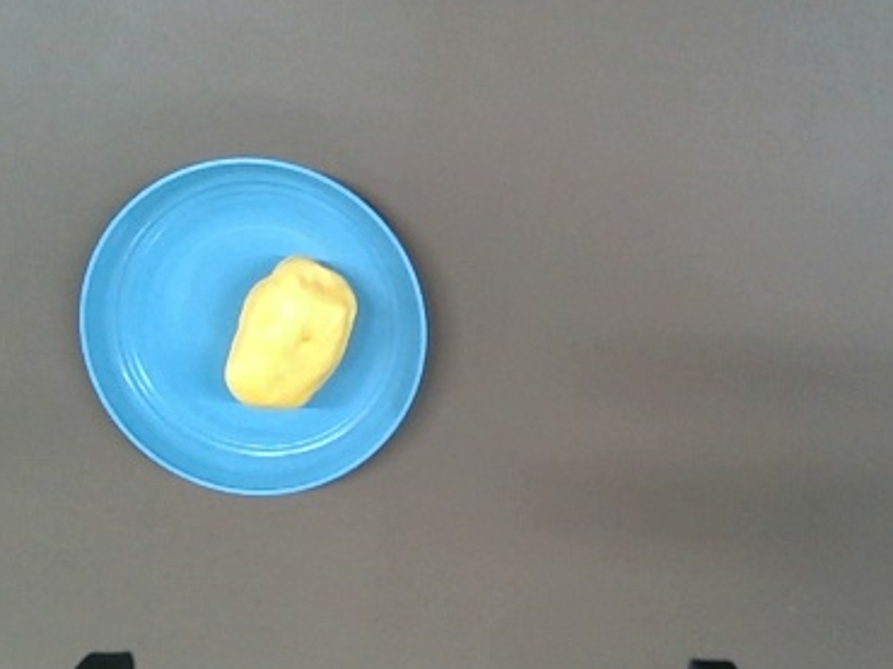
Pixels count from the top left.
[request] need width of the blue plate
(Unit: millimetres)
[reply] Probably around 199 mm.
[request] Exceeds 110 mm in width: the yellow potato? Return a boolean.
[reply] False
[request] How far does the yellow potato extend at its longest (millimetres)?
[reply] Looks like 83 mm.
